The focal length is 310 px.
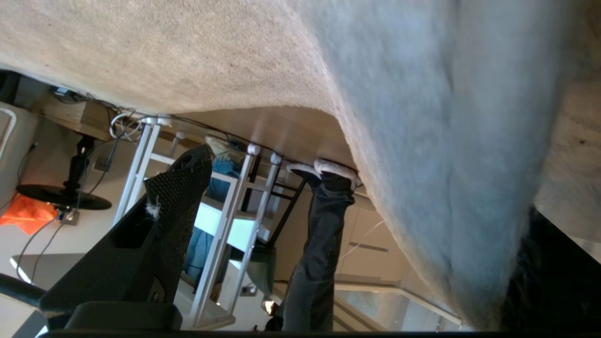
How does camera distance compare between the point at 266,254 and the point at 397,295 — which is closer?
the point at 266,254

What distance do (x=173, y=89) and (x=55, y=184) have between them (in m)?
1.55

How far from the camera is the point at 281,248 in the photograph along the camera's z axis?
74.92 inches

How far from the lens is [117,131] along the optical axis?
1377 millimetres

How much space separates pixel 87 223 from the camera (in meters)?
1.72

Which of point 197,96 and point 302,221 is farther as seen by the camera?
point 302,221

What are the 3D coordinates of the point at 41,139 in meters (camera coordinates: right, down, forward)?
(-1.190, -0.161, 1.399)

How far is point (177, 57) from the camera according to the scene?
0.38 m

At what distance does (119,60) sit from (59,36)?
7.8cm

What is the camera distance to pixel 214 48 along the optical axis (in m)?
0.31

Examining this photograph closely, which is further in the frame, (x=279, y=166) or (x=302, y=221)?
(x=302, y=221)

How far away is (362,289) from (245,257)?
1.67m

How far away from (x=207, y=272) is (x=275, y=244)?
0.77 meters

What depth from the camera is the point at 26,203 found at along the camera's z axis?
1.51 m

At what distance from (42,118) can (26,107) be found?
0.12 m

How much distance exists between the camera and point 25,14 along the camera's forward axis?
1.286ft

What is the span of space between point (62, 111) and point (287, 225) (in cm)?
125.5

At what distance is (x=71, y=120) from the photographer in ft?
4.18

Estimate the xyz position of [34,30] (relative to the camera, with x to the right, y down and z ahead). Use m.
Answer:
(-0.397, -0.216, 0.457)

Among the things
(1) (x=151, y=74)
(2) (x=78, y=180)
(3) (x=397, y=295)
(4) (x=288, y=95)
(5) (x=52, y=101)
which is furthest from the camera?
(3) (x=397, y=295)

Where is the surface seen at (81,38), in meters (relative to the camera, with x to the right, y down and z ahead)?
(-0.303, -0.190, 0.423)

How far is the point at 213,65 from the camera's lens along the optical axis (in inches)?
14.38

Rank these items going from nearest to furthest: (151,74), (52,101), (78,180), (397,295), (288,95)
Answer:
1. (288,95)
2. (151,74)
3. (52,101)
4. (78,180)
5. (397,295)
